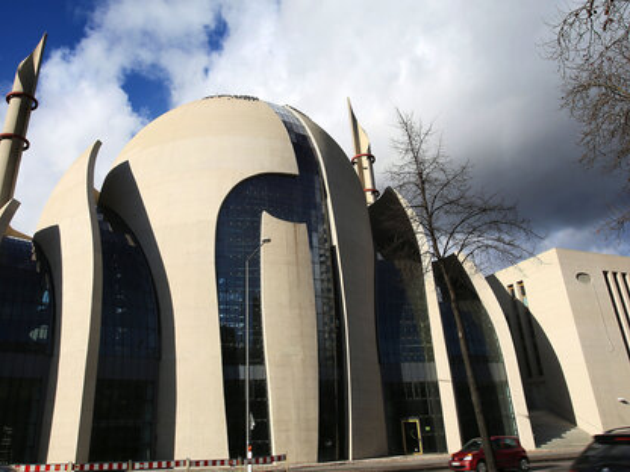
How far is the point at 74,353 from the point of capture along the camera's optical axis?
22.2m

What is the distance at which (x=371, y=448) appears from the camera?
26.9 meters

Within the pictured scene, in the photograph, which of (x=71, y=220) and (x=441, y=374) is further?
(x=441, y=374)

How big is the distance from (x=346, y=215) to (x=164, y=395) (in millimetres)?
15609

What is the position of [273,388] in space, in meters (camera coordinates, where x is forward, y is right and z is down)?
(24.25, -2.20, 7.90)

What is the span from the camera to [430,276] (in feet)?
108

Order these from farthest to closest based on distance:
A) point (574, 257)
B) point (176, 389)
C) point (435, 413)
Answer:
1. point (574, 257)
2. point (435, 413)
3. point (176, 389)

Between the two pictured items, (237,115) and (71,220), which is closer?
(71,220)

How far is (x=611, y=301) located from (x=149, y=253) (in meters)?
37.2

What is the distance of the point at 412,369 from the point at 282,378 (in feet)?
33.7

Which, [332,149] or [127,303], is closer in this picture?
[127,303]

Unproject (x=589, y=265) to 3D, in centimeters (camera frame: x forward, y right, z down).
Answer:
(4145, 2305, 247)

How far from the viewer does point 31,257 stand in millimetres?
25399

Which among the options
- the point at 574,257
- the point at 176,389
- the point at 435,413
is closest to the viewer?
the point at 176,389

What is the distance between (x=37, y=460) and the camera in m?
21.1

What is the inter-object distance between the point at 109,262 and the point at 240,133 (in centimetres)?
1171

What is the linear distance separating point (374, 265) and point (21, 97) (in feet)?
93.3

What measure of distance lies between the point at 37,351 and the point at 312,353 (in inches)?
561

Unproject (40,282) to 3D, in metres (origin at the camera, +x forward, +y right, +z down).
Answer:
(24.47, -15.01, 2.51)

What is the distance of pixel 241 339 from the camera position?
83.0 ft

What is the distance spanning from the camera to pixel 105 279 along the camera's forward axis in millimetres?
25370

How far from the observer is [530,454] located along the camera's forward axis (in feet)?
96.2

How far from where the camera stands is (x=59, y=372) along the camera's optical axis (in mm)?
22307
